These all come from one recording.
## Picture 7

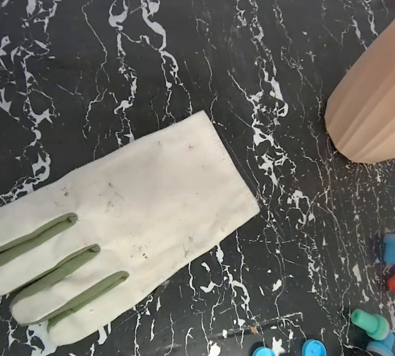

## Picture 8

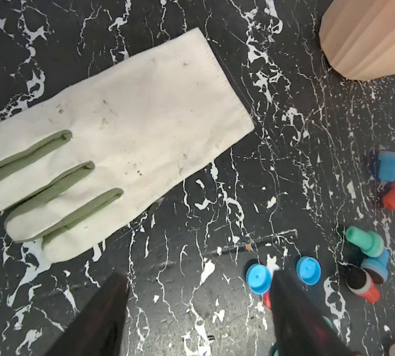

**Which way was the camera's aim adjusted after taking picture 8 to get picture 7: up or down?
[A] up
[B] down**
A

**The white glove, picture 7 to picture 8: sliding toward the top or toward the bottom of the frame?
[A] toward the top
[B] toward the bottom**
A

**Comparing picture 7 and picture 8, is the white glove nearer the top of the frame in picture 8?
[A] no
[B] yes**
B

